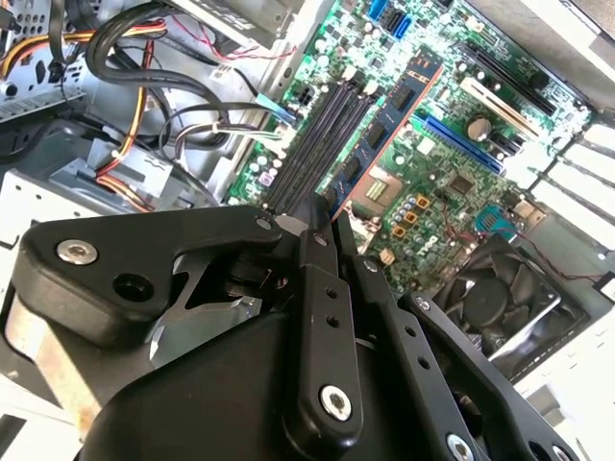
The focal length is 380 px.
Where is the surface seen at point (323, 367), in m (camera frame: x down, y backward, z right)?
(0.025, -0.068, 0.003)

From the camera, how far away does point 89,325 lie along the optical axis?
0.213ft

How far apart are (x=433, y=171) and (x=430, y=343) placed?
0.901 feet

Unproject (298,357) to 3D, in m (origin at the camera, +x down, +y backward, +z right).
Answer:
(0.023, -0.069, -0.001)

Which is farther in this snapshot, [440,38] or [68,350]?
[440,38]

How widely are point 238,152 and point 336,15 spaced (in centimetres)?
13.9

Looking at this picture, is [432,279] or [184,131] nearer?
[184,131]

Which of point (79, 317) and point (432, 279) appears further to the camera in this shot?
point (432, 279)

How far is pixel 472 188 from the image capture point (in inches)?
14.24

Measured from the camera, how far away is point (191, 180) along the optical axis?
313 mm

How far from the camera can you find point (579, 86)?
0.31 meters

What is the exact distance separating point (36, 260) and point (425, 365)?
7.9cm

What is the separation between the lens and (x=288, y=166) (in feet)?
1.12

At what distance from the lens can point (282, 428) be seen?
0.06 metres

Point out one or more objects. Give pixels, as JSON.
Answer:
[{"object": "ram", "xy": [377, 134]}]

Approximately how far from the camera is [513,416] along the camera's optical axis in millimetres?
83

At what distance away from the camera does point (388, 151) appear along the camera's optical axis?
34.3cm

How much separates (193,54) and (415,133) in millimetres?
198
